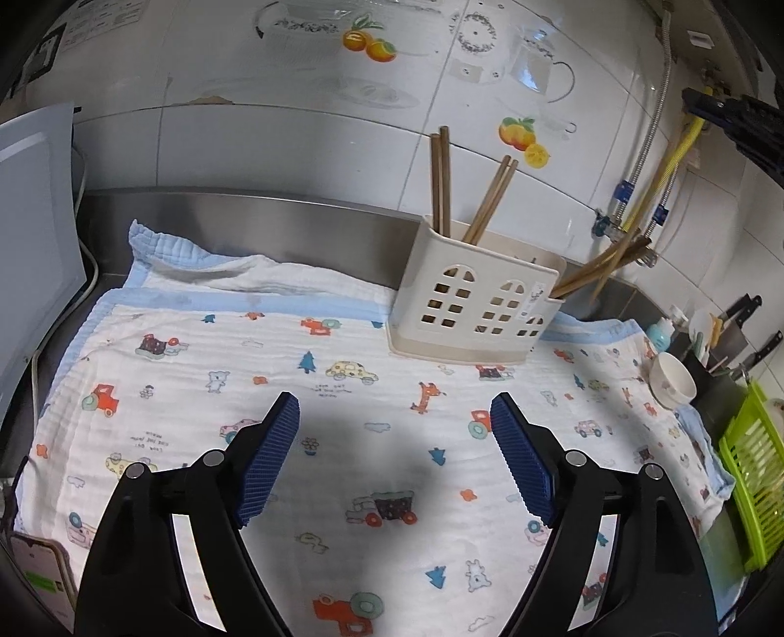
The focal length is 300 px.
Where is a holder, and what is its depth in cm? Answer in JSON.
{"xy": [477, 306], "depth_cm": 30.2}
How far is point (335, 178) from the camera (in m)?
0.335
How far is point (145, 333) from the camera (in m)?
0.233
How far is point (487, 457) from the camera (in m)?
0.250
